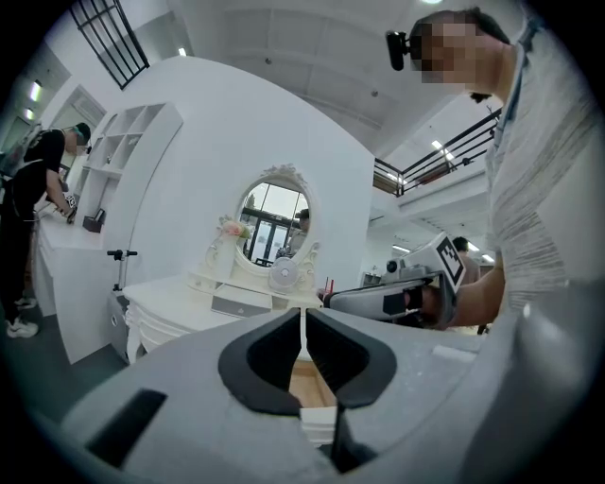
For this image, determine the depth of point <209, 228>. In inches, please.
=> 30.5 inches
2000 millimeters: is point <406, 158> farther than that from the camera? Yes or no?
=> yes
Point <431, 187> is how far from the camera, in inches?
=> 78.0 inches
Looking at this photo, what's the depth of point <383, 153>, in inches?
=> 146.2 inches
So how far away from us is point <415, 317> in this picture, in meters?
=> 0.141 meters
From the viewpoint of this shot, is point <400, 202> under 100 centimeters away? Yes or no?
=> no
